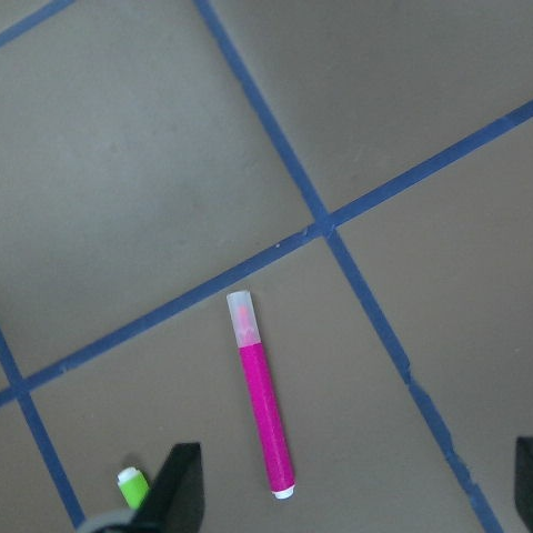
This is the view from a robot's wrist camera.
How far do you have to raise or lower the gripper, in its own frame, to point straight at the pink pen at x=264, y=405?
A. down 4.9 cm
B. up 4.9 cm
A
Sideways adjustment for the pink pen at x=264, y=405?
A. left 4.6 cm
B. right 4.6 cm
A
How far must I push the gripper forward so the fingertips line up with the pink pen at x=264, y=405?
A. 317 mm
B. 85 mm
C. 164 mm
C
